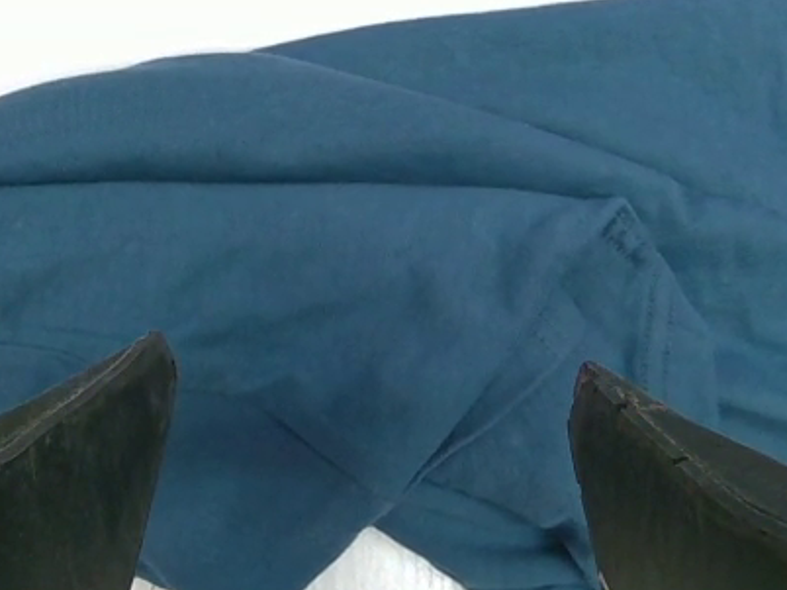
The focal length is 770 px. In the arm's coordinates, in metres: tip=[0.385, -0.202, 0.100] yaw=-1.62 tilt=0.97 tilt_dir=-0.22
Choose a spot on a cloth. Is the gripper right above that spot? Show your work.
Cloth: at (727, 195)
Spot straight below the gripper: (312, 369)
Error right in the image ~ 0.140 m
Error up in the image ~ 0.056 m
Image right, in the arm's axes = (cos(yaw), sin(yaw)) = (cos(-1.62), sin(-1.62)) = (-0.049, -0.999)
Image up, in the arm's axes = (-sin(yaw), cos(yaw)) = (0.999, -0.049)
Move = error right * image right + error up * image up = 0.140 * (-0.049, -0.999) + 0.056 * (0.999, -0.049) = (0.049, -0.143) m
Target = tip + move = (0.385, -0.202) + (0.049, -0.143) = (0.434, -0.345) m
Length of the move = sqrt(0.049**2 + (-0.143)**2) = 0.151 m
Lined up (within 0.02 m)? 0.151 >= 0.02, so no
